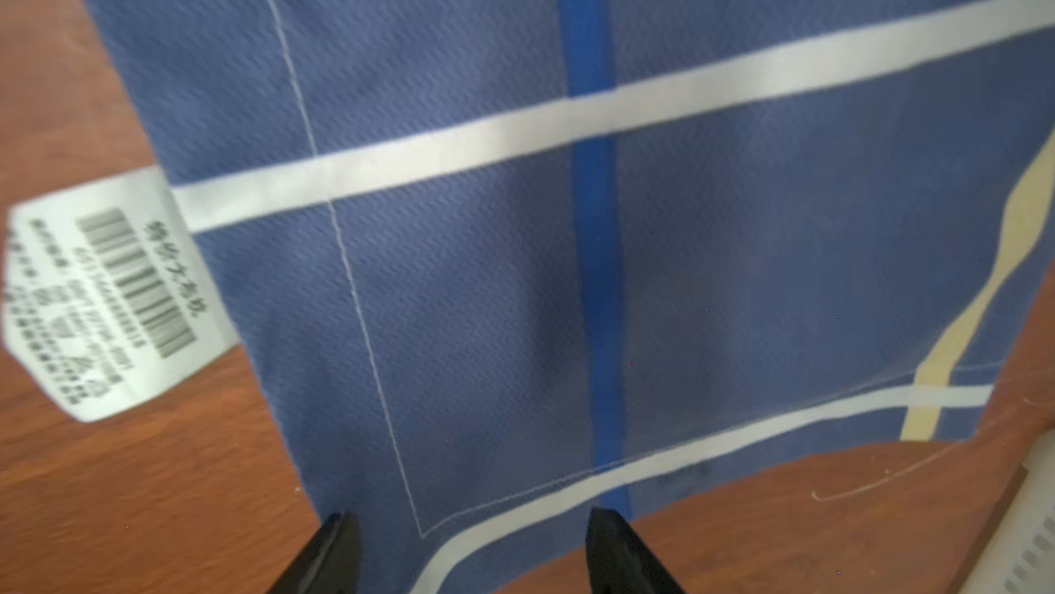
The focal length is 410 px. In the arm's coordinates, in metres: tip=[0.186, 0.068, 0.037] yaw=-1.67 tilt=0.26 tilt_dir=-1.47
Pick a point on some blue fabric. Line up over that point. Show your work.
Blue fabric: at (609, 297)
Where the gripper would land: (463, 464)
Gap right in the picture ≈ 0.037 m
Gap up in the picture ≈ 0.045 m
Picture right, in the arm's axes = (cos(yaw), sin(yaw)) = (cos(-1.67), sin(-1.67)) = (-0.099, -0.995)
Picture up, in the arm's axes = (-sin(yaw), cos(yaw)) = (0.995, -0.099)
Move = gap right · picture right + gap up · picture up = 0.037 · (-0.099, -0.995) + 0.045 · (0.995, -0.099) = (0.041, -0.041) m
Goal = tip + move = (0.186, 0.068) + (0.041, -0.041) = (0.227, 0.027) m
Distance to move = √(0.041² + (-0.041)²) = 0.058 m
Already lined up (within 0.02 m)? 0.058 ≥ 0.02, so no
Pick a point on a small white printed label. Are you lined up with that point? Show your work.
Small white printed label: at (113, 313)
Where the gripper would land: (463, 464)
Gap right in the picture ≈ -0.070 m
Gap up in the picture ≈ 0.049 m
Picture right, in the arm's axes = (cos(yaw), sin(yaw)) = (cos(-1.67), sin(-1.67)) = (-0.099, -0.995)
Picture up, in the arm's axes = (-sin(yaw), cos(yaw)) = (0.995, -0.099)
Move = gap right · picture right + gap up · picture up = -0.070 · (-0.099, -0.995) + 0.049 · (0.995, -0.099) = (0.056, 0.065) m
Goal = tip + move = (0.186, 0.068) + (0.056, 0.065) = (0.242, 0.133) m
Distance to move = √(0.056² + 0.065²) = 0.086 m
Lined up (within 0.02 m)? 0.086 ≥ 0.02, so no
